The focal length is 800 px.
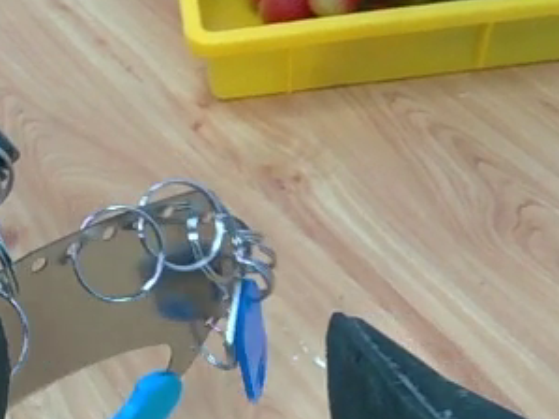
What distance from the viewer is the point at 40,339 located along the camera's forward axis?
167mm

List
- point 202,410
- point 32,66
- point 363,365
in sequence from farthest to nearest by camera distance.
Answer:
point 32,66 → point 202,410 → point 363,365

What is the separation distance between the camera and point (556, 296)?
0.445 meters

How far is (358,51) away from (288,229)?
12.7cm

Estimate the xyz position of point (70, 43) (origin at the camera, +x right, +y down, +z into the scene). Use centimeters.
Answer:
(-15.3, -12.1, 57.4)

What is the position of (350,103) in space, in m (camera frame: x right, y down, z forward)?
(0.044, -0.068, 0.537)

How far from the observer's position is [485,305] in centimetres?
44.1

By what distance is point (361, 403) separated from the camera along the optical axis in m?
0.125

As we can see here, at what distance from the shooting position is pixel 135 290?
0.178 m

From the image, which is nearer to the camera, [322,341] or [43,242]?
[322,341]

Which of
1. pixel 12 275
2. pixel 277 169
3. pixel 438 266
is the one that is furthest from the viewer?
pixel 277 169

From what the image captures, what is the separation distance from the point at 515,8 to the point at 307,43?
0.123 m

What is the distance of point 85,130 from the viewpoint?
519mm

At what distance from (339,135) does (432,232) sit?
0.299ft

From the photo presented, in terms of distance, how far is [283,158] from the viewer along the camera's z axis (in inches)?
19.92

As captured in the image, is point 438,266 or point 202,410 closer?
point 202,410

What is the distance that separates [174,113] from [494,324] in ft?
0.784

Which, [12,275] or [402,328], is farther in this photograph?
[402,328]

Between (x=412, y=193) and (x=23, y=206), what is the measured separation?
0.769ft

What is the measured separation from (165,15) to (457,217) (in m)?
0.265

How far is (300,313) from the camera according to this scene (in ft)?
1.426

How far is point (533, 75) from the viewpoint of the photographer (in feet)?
1.816

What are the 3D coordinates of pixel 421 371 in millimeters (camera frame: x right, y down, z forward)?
(19, 23, 115)
